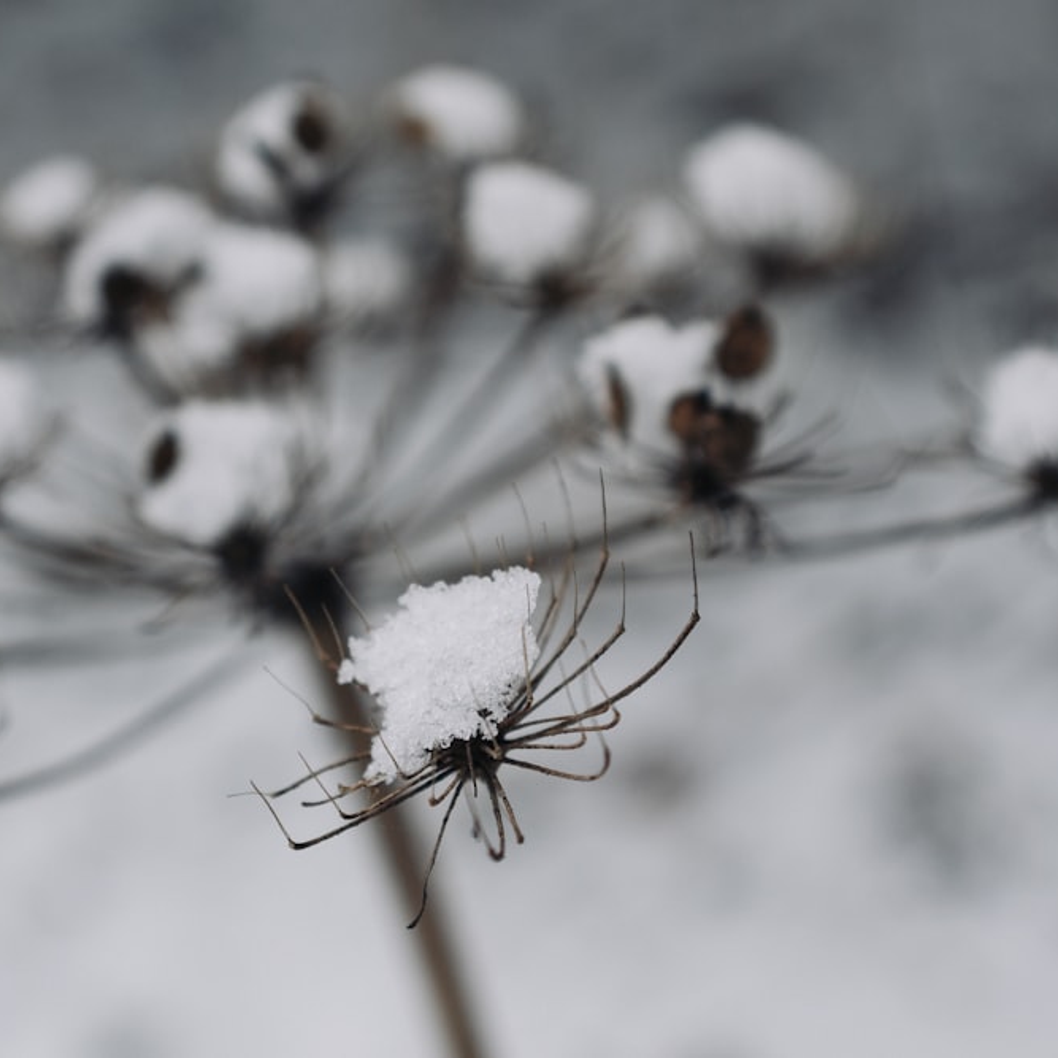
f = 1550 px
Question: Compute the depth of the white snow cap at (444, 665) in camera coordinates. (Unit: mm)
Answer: In this image, the depth of the white snow cap at (444, 665) is roughly 93 millimeters.

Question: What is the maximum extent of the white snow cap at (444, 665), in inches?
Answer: Physically, the white snow cap at (444, 665) is about 0.6 inches in length.

